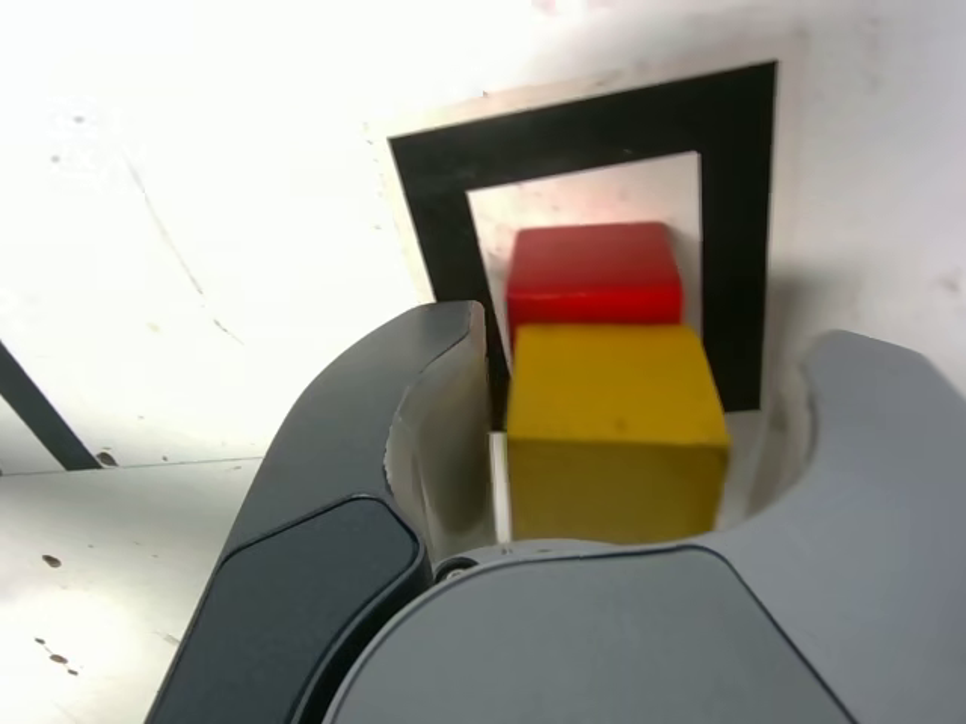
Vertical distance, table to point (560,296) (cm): 3.7
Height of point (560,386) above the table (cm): 6.2
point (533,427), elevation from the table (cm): 7.4
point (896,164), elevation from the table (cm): 0.0
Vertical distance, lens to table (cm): 15.9
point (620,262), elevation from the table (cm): 2.4
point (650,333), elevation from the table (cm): 4.4
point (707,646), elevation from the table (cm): 12.9
